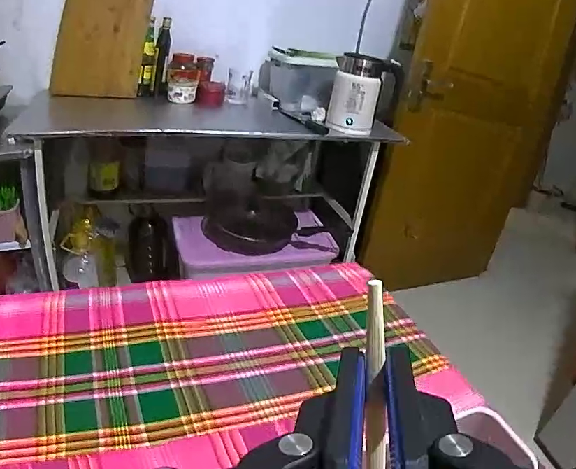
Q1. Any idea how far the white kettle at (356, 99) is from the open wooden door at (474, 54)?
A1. roughly 0.55 metres

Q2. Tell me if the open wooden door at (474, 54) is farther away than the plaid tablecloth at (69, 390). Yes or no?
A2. Yes

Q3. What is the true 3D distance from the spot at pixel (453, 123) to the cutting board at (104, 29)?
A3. 1.28 metres

